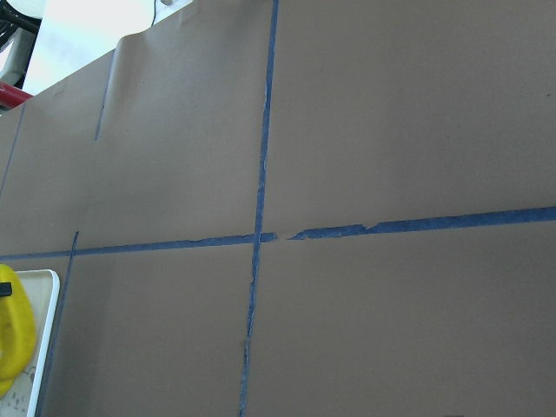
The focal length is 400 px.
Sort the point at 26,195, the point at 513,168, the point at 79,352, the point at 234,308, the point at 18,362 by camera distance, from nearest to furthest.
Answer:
the point at 513,168 → the point at 234,308 → the point at 79,352 → the point at 18,362 → the point at 26,195

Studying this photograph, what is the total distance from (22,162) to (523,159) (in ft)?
3.24

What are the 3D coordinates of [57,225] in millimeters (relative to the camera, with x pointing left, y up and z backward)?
(401, -33, -728)

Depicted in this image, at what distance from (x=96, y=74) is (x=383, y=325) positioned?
741mm

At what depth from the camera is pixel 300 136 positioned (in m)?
0.44

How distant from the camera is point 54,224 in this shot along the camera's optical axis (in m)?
0.74

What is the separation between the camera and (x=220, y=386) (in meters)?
0.42

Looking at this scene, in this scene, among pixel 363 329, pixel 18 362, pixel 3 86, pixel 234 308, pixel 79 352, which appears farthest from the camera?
pixel 3 86

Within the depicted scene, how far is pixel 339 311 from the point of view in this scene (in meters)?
0.36

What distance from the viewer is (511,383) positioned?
10.69 inches

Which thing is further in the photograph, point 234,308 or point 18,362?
point 18,362

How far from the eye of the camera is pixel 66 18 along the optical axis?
1.30 meters

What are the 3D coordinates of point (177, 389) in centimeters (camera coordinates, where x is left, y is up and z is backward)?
(11.4, -20.5, -45.0)

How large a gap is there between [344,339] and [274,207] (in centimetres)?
15.6

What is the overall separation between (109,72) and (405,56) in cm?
59.4

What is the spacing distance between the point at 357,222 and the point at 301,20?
272 mm

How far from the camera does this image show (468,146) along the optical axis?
33.0 cm

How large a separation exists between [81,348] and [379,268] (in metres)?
0.47

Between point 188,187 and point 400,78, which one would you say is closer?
point 400,78

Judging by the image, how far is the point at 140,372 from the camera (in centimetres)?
49.5

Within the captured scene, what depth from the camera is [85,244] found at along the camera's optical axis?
0.65 meters

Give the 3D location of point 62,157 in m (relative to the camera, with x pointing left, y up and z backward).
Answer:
(0.429, 0.098, -0.794)

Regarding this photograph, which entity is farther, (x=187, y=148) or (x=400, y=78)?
(x=187, y=148)
